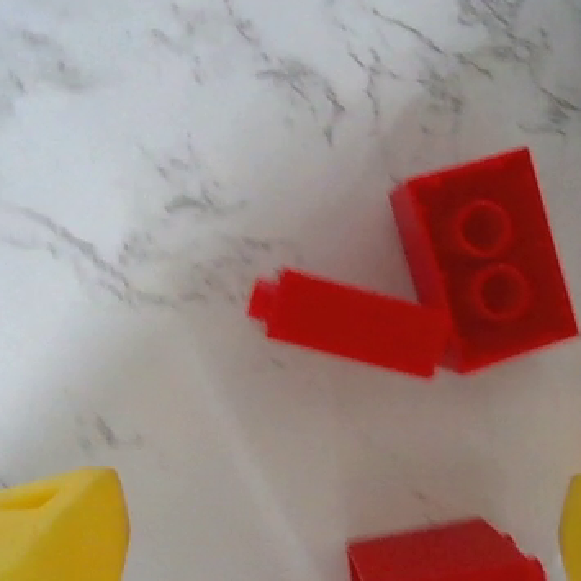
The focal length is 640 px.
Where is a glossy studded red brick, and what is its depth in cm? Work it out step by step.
Position in the image: (473, 220)
Opposite edges: (457, 167), (509, 355)
Size in the image = √((509 − 457)² + (355 − 167)²) = 195 px
Actual size ≈ 4.6 cm
Depth = focal length × actual size ÷ size in the image = 640 × 4.6 ÷ 195 = 15.1 cm
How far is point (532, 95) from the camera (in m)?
0.177
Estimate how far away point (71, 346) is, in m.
0.159
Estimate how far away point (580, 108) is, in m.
0.180
